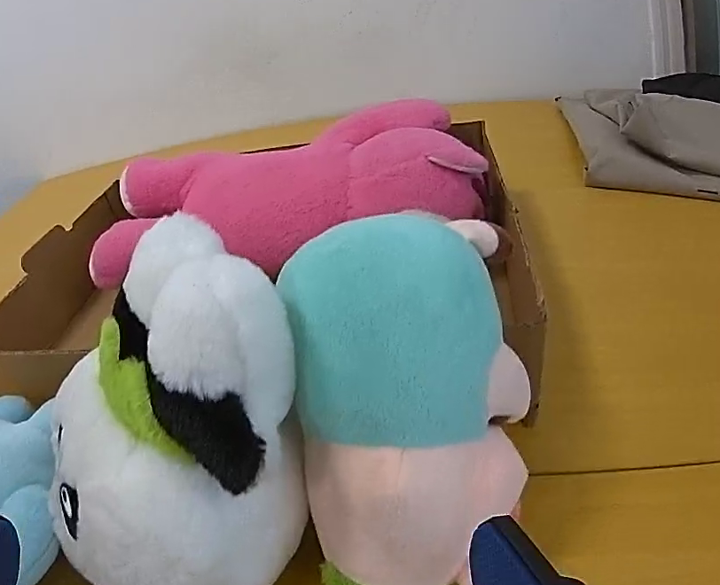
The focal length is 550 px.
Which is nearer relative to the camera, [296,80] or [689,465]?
[689,465]

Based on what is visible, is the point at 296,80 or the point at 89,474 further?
the point at 296,80

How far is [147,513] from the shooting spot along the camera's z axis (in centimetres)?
19.2

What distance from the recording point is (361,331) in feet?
0.666

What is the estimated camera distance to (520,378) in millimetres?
224

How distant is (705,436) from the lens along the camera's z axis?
296 millimetres

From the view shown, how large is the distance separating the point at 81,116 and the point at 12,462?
919mm

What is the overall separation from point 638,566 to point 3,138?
1.287 metres

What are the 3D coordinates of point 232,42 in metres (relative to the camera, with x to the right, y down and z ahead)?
(-0.200, -0.442, 0.875)

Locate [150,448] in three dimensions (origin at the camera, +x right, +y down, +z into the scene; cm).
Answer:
(-8.2, 6.2, 20.1)

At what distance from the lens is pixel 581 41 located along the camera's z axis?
0.812 m

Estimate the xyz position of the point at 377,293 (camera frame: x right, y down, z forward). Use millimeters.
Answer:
(6, 0, 204)

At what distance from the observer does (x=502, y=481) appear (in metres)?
0.213

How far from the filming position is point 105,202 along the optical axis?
0.572 m

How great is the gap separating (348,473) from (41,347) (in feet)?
1.264

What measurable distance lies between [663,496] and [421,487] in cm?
17.4

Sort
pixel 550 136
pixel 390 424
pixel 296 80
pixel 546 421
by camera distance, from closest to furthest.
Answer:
1. pixel 390 424
2. pixel 546 421
3. pixel 550 136
4. pixel 296 80

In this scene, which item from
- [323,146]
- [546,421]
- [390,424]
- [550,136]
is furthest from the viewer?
[550,136]

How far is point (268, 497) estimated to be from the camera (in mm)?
212

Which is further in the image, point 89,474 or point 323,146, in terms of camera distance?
point 323,146

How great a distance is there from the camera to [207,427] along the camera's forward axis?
18.5 cm

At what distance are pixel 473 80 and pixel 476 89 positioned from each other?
17 mm

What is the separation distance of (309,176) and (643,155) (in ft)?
1.332
